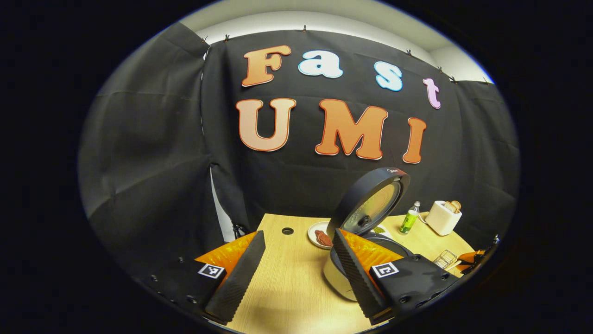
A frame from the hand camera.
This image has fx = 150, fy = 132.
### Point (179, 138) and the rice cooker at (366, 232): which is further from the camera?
Point (179, 138) is more distant.

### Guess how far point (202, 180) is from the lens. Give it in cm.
73 centimetres or so.

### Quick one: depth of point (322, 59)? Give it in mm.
It's roughly 570 millimetres from the lens.

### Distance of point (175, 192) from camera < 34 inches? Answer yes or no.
yes

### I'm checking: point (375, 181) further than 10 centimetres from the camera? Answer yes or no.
yes

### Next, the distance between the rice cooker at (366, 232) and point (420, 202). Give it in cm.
78 centimetres or so.

